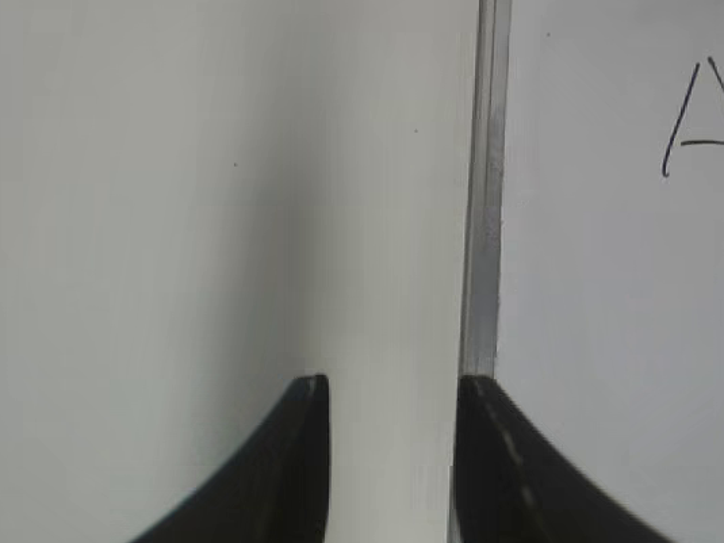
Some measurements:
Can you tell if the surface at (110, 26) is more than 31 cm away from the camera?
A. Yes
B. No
A. Yes
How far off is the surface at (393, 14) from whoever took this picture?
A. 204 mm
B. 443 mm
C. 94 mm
B. 443 mm
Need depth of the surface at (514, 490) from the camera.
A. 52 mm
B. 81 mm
B. 81 mm
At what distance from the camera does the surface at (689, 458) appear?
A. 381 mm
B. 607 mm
A. 381 mm
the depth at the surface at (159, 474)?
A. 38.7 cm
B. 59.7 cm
A. 38.7 cm
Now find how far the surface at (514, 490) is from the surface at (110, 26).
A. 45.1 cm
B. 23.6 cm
A. 45.1 cm
